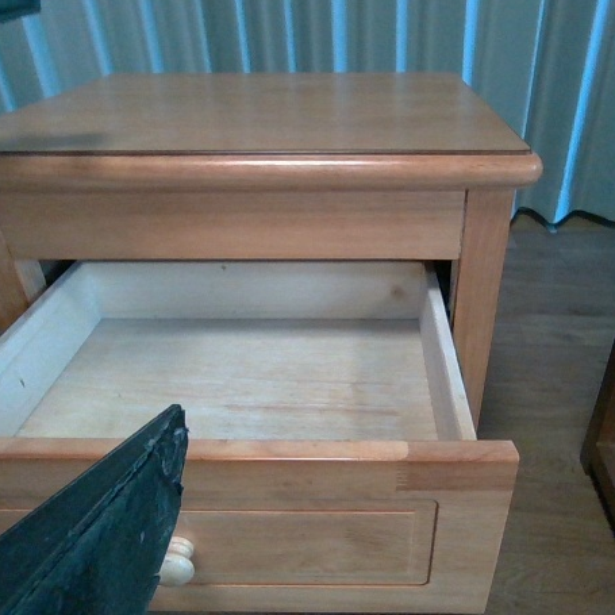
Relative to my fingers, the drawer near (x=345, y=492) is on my left.
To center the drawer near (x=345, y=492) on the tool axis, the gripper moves 0.01 m left and 0.16 m down.
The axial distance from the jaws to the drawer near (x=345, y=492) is 0.12 m.
